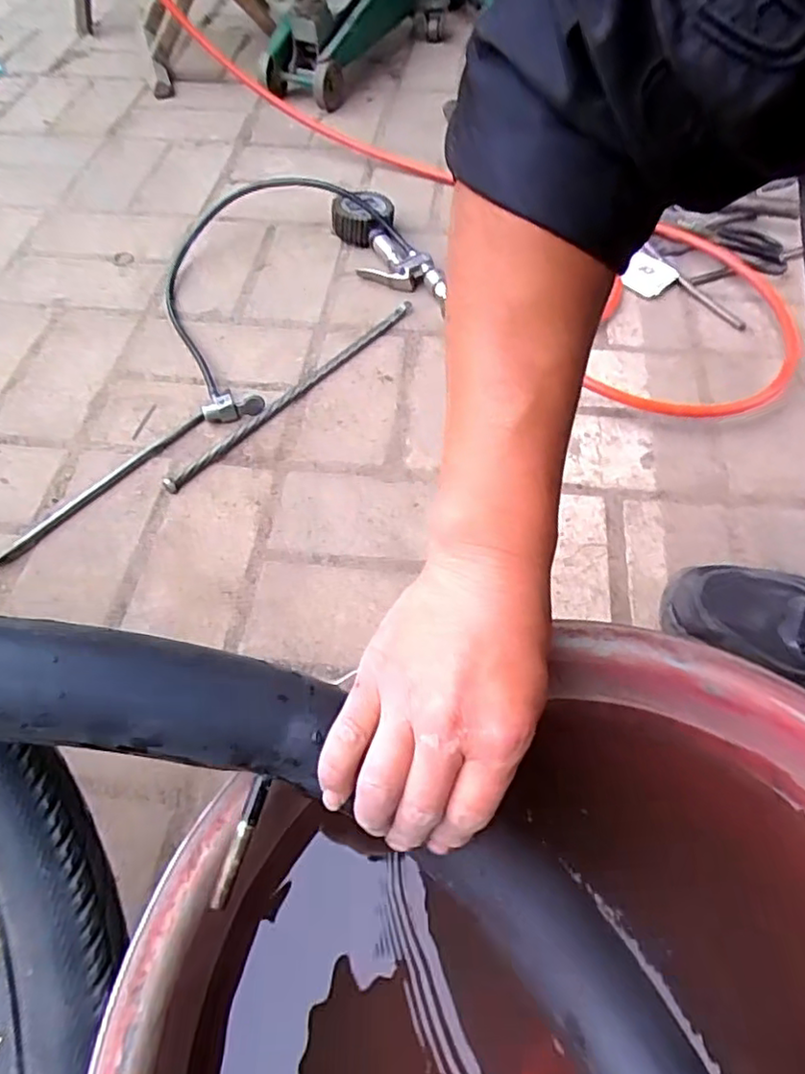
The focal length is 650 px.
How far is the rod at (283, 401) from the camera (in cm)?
65.7
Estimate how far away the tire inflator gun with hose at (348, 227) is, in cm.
74.2
